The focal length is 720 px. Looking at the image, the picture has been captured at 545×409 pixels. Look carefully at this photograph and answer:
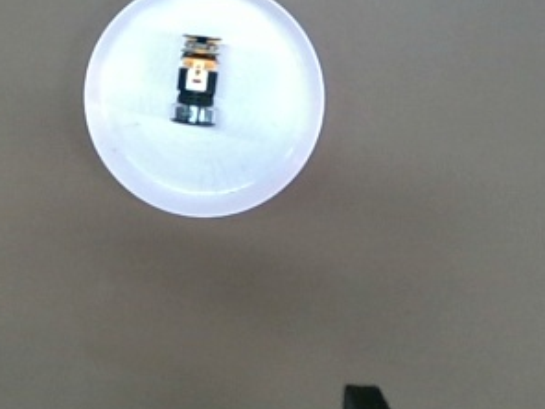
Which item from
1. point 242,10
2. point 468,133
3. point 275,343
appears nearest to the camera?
point 242,10

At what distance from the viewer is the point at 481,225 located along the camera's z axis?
58.9 cm

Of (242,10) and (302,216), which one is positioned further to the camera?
(302,216)

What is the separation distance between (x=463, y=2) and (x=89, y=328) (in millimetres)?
400

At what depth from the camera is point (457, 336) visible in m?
0.614

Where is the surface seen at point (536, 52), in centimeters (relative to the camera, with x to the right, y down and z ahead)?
(19.8, -11.5, 55.5)

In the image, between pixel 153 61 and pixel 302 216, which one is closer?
pixel 153 61

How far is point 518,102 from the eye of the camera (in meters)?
0.564

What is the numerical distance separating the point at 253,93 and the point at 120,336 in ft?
0.775

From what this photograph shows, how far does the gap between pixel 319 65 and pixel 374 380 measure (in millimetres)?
269

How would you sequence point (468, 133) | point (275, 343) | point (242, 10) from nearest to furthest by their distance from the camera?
point (242, 10), point (468, 133), point (275, 343)

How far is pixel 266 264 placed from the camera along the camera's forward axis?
59.4cm

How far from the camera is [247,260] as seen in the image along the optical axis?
1.945 feet

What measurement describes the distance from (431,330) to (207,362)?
0.187m

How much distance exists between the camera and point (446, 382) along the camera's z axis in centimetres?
62.5

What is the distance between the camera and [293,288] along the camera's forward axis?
0.600m

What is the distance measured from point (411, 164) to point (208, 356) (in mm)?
231

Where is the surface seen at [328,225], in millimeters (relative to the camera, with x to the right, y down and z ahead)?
(44, 16, 587)

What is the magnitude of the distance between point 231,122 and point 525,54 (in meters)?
0.228

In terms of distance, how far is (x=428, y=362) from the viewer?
62.0cm

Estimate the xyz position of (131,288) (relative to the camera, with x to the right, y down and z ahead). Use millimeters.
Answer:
(-119, 70, 597)

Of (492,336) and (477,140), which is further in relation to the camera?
(492,336)

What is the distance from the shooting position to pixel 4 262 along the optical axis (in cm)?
58.8
